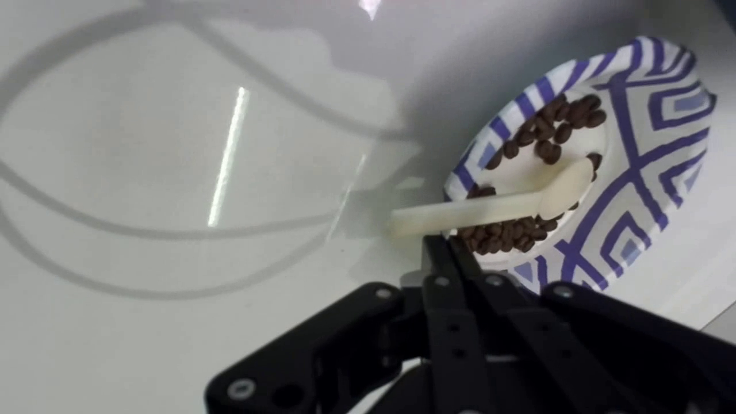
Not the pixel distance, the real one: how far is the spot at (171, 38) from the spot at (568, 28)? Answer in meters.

0.154

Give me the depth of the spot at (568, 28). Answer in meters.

0.176

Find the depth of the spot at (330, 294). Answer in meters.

0.240

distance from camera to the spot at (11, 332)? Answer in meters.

0.206

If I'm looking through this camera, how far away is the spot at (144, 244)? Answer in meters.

0.191

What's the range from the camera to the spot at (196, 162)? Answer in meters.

0.171

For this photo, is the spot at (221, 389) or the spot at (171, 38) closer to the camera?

spot at (221, 389)

